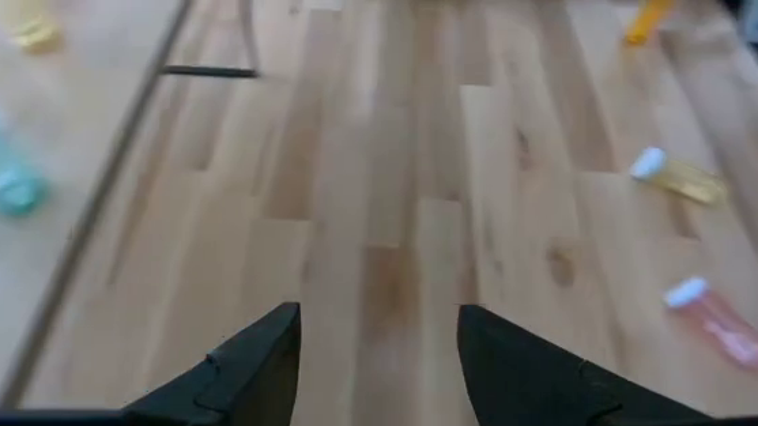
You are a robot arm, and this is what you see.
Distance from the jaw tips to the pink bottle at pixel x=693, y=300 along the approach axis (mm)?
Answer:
178 millimetres
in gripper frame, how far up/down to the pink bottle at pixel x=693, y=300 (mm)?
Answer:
82 millimetres down
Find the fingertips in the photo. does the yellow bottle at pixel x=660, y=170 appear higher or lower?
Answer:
higher
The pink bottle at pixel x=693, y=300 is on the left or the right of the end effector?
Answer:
right
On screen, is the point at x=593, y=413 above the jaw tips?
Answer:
no
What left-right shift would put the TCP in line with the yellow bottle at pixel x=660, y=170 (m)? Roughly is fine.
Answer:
0.26 metres right
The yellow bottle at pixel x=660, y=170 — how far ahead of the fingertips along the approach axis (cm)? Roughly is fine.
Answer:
29 centimetres
